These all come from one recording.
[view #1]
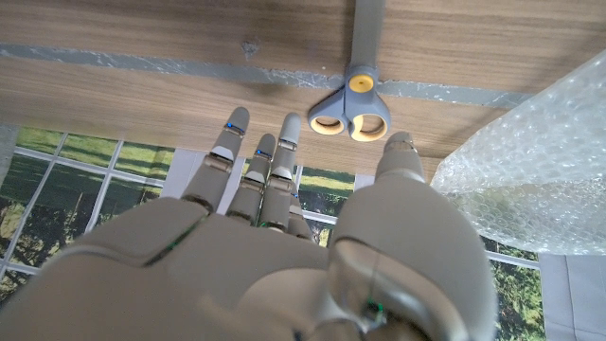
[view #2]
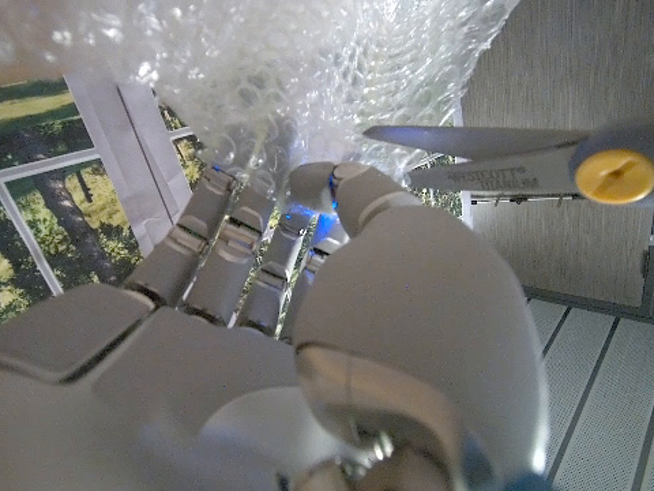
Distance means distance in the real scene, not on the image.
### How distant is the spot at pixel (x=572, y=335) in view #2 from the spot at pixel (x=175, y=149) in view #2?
214.1 centimetres

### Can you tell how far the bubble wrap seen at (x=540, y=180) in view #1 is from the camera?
17.6 centimetres

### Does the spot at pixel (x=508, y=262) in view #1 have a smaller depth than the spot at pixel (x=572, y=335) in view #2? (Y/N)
Y

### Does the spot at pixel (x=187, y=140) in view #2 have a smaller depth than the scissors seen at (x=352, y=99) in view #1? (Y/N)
N

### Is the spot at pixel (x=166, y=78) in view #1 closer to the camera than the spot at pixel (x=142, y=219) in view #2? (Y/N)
Y

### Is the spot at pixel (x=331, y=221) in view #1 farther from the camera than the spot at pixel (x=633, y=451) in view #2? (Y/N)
N

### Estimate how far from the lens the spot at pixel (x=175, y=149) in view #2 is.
45.9 centimetres

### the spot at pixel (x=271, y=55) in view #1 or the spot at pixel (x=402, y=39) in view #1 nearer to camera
the spot at pixel (x=402, y=39) in view #1

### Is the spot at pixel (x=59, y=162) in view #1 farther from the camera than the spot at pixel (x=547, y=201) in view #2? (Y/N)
N

